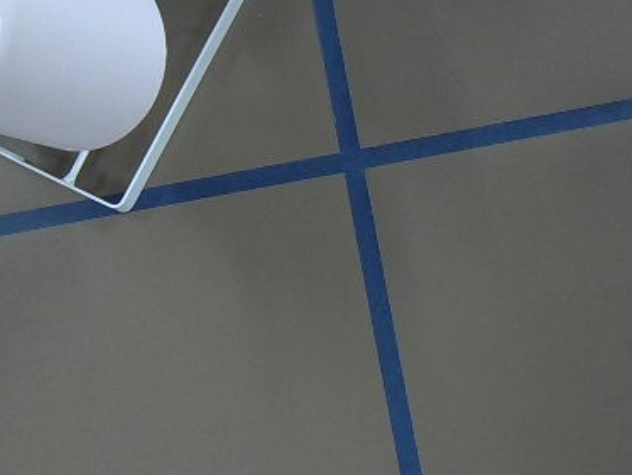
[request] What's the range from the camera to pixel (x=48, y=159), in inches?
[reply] 15.2 in
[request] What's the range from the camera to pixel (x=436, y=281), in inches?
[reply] 14.6 in
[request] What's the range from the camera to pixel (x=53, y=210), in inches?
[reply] 15.2 in
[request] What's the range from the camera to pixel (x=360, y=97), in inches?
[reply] 15.1 in
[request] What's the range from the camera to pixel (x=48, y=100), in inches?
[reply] 10.1 in
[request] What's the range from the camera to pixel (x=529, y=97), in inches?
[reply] 14.9 in
